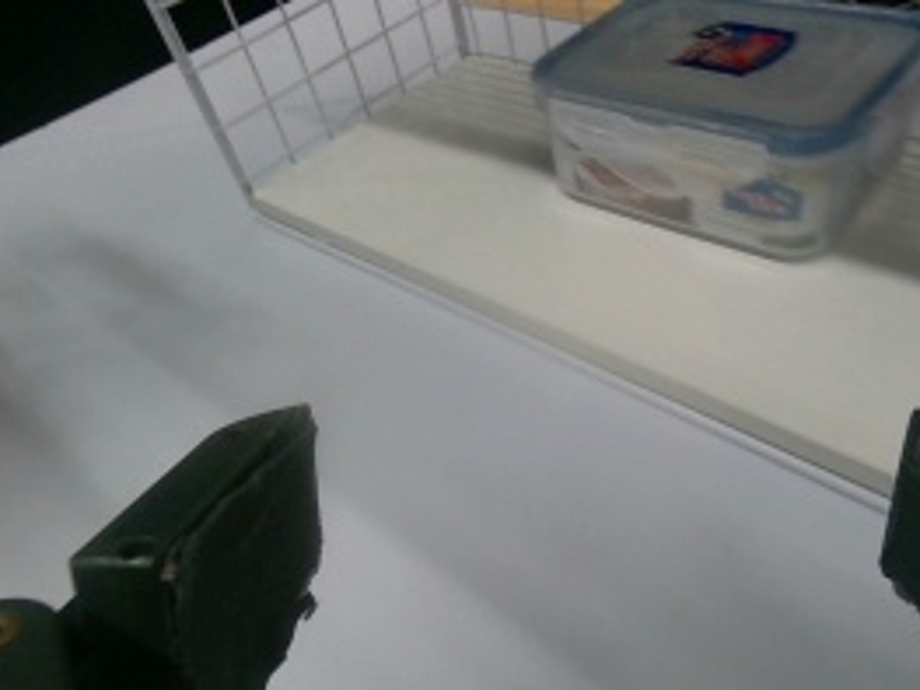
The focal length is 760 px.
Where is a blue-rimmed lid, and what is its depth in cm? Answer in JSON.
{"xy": [760, 68], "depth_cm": 24.8}
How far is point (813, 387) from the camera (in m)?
0.22
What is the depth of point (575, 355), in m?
0.26
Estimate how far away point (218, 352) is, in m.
0.30
